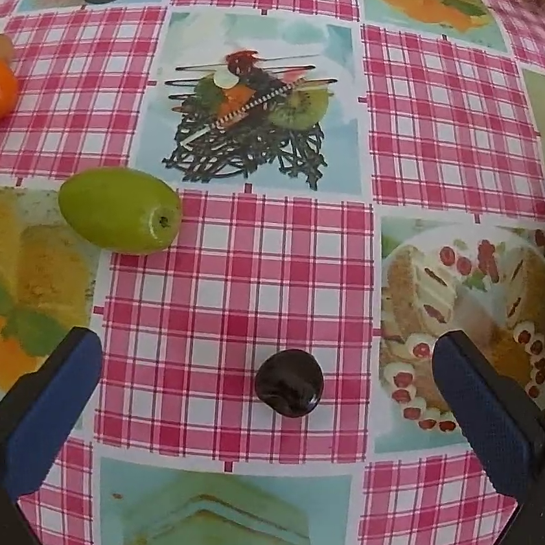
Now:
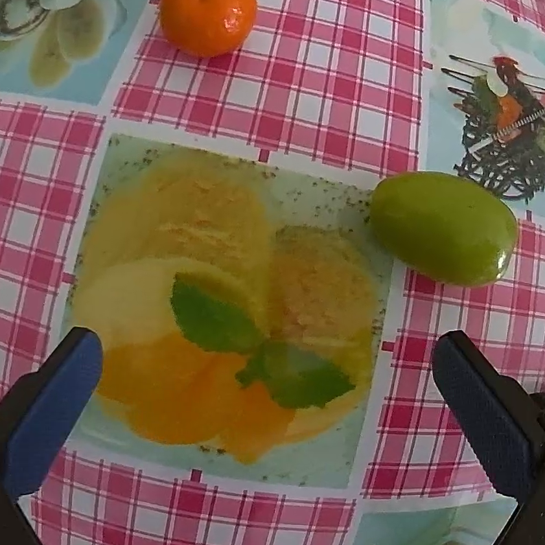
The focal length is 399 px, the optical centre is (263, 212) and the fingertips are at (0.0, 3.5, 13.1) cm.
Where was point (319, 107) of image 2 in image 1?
[58, 140]
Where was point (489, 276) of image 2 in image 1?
[152, 245]
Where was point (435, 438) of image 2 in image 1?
[153, 395]
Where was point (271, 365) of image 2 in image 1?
[19, 323]
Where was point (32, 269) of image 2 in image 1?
out of view
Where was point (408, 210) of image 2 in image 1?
[68, 203]
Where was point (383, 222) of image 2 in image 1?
[64, 211]
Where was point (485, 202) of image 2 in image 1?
[129, 182]
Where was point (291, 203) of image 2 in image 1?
[32, 211]
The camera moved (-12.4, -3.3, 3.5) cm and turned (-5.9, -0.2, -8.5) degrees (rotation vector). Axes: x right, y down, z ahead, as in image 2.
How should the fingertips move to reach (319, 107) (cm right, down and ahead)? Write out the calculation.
In image 1: (58, 140)
Lens distortion: too large to triangulate
Estimated depth ≈ 15.2 cm
Right of the camera ≈ 2.2 cm
Down from the camera ≈ -4.2 cm
From the fingertips = (right, down, depth) - fingertips = (2.2, -4.2, 15.2) - (0.0, 3.5, 13.1) = (2.2, -7.7, 2.1) cm
Is that point where the fingertips would close? no
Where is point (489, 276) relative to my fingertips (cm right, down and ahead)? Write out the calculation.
In image 1: (152, 245)
Lens distortion: too large to triangulate
Estimated depth ≈ 11.8 cm
Right of the camera ≈ 7.6 cm
Down from the camera ≈ 2.1 cm
From the fingertips = (right, down, depth) - fingertips = (7.6, 2.1, 11.8) - (0.0, 3.5, 13.1) = (7.6, -1.4, -1.3) cm
Is that point where the fingertips would close? no
